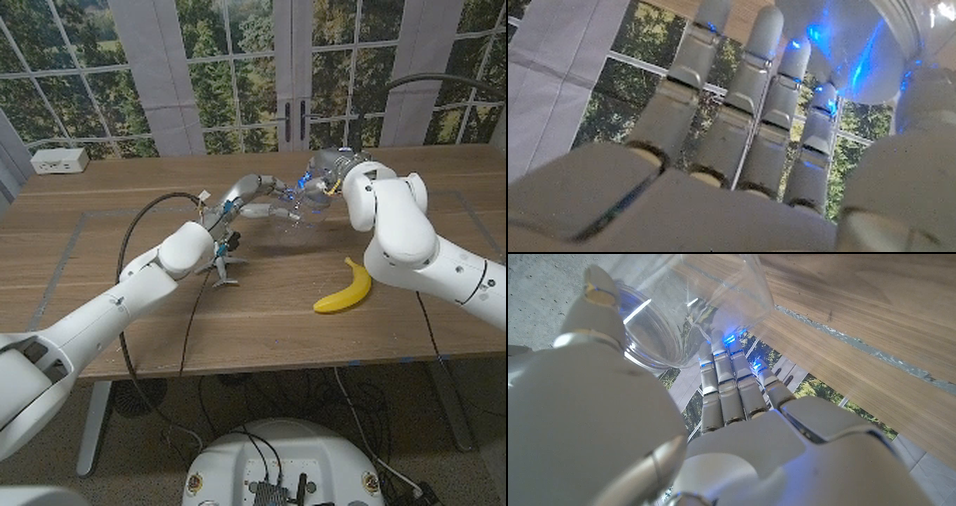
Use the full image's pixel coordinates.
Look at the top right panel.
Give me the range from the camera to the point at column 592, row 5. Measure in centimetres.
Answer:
Somewhere near 59.8 centimetres.
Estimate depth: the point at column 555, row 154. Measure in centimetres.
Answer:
It's 55.8 centimetres away.
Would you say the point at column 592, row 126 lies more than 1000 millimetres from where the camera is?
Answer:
no
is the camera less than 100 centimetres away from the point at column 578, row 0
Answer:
yes
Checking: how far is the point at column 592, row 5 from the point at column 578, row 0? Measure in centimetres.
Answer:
Around 2.4 centimetres, point to point.
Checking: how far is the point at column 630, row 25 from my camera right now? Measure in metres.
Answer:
That's 0.595 metres.
